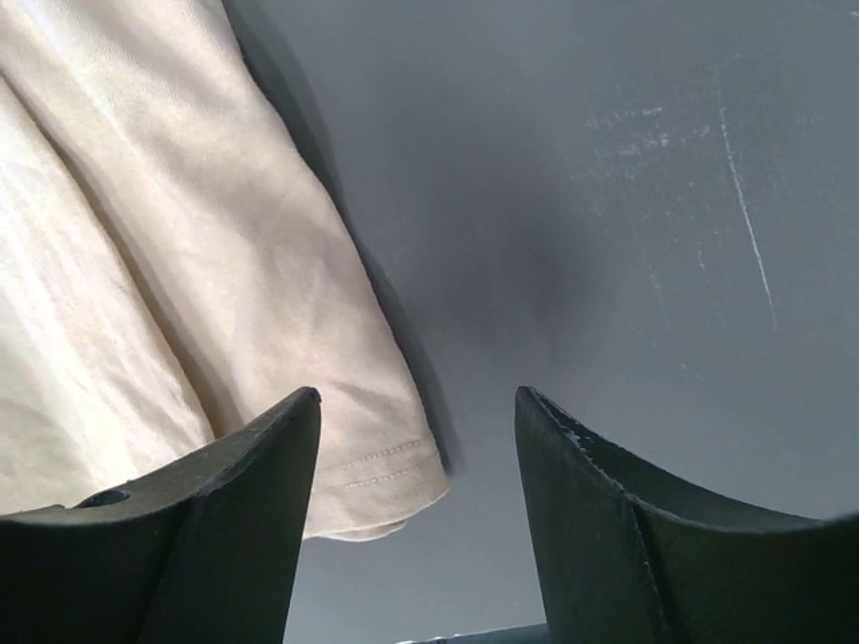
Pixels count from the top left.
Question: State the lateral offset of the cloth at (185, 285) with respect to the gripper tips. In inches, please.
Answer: 3.1 in left

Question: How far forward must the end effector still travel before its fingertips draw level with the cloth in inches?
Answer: 1.7 in

